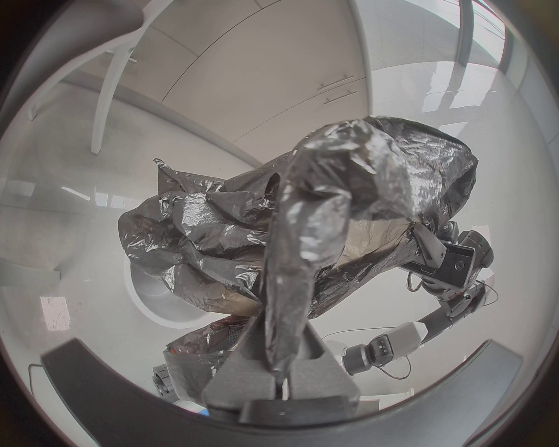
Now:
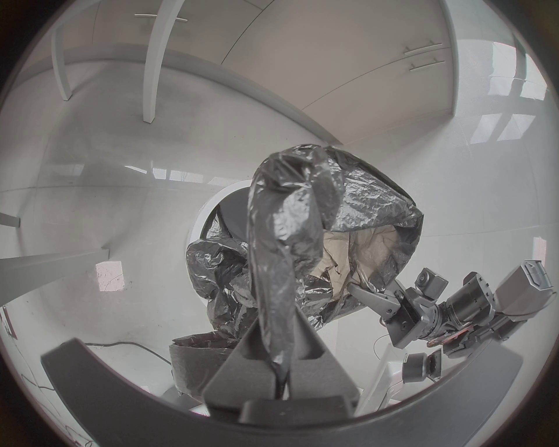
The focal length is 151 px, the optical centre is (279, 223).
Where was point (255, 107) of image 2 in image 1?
[192, 139]
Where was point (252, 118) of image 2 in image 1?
[188, 149]
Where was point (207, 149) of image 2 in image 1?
[145, 179]
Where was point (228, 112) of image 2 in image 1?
[166, 144]
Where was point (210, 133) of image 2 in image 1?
[148, 164]
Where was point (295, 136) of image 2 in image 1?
[230, 165]
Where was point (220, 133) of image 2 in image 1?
[157, 164]
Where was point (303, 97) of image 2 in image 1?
[233, 132]
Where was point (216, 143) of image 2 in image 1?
[153, 174]
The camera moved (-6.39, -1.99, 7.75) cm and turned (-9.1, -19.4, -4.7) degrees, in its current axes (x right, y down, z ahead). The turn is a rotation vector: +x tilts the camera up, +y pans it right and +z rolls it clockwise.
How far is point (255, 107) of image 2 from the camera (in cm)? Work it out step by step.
Match in image 1: (192, 139)
Lens distortion: too large to triangulate
Depth by eye ≈ 54.7 cm
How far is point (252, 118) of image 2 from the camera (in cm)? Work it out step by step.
Match in image 1: (188, 149)
Lens distortion: too large to triangulate
Depth by eye ≈ 53.4 cm
